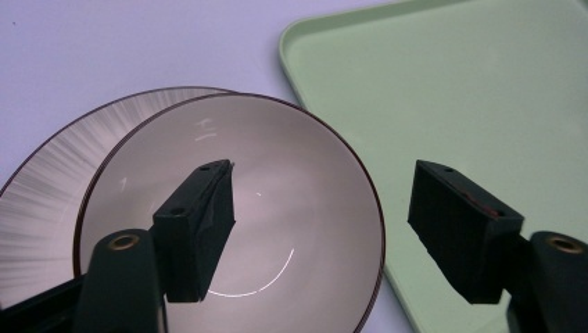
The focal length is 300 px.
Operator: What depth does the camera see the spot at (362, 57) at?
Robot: 33.2 cm
